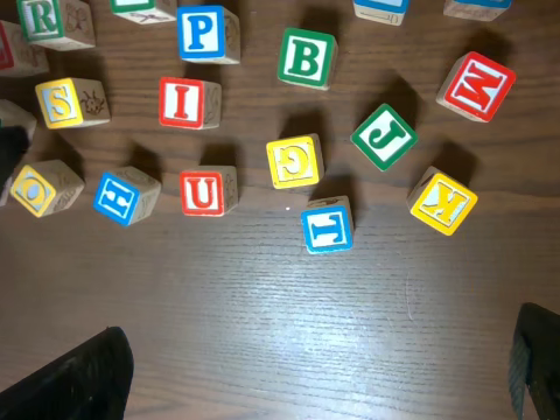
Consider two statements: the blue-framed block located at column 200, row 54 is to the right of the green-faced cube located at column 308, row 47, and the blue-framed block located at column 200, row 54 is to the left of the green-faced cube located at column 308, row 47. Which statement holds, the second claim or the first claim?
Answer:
the second claim
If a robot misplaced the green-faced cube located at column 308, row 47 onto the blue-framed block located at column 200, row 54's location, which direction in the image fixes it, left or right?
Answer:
right
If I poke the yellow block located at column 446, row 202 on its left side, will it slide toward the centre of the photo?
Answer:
no
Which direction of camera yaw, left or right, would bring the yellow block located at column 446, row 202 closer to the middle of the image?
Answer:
right
